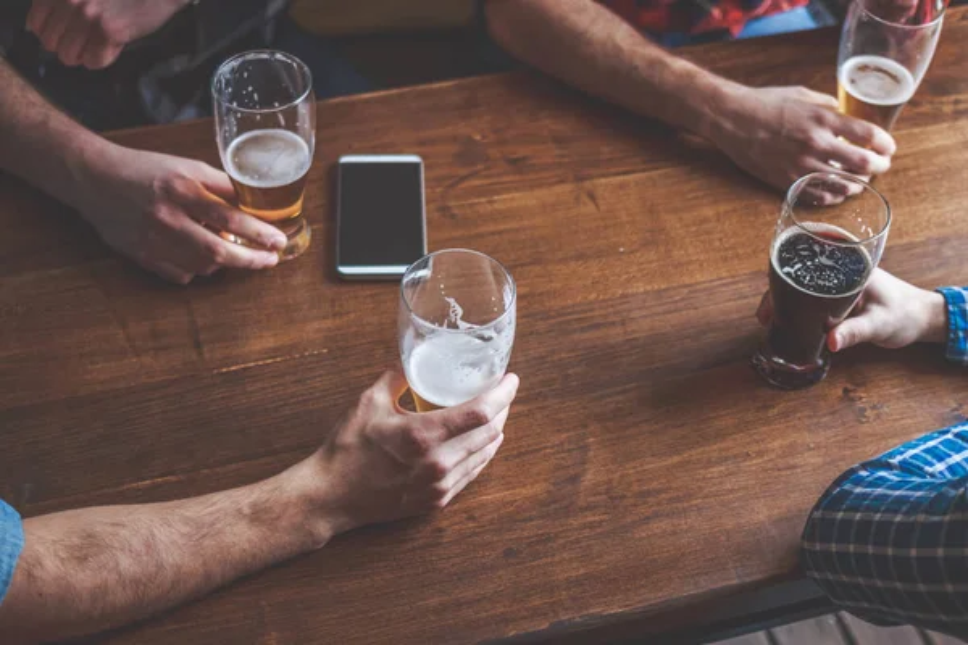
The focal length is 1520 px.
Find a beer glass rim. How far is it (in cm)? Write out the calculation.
Pixel: (458, 252)
Opposite edges: (400, 287), (517, 291)
Size in the image = √((517 - 400)² + (291 - 287)²) = 117 px
Physical size ≈ 8.0 cm
Depth = focal length × physical size / size in the image = 1520 × 8.0 / 117 = 103.9 cm
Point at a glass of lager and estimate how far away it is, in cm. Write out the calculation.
Pixel: (268, 137)
Opposite edges: (255, 52), (286, 258)
Size in the image = √((286 - 255)² + (258 - 52)²) = 208 px
Physical size ≈ 16.5 cm
Depth = focal length × physical size / size in the image = 1520 × 16.5 / 208 = 120.6 cm
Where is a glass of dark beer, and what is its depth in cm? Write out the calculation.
Pixel: (818, 271)
Opposite edges: (781, 387), (849, 174)
Size in the image = √((849 - 781)² + (387 - 174)²) = 224 px
Physical size ≈ 16.5 cm
Depth = focal length × physical size / size in the image = 1520 × 16.5 / 224 = 112.0 cm
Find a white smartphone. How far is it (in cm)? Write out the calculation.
Pixel: (379, 215)
Opposite edges: (373, 278), (384, 155)
Size in the image = √((384 - 373)² + (278 - 155)²) = 123 px
Physical size ≈ 10.0 cm
Depth = focal length × physical size / size in the image = 1520 × 10.0 / 123 = 123.6 cm
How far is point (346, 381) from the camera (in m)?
1.143
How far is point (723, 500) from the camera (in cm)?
108.3
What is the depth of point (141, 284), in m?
1.199
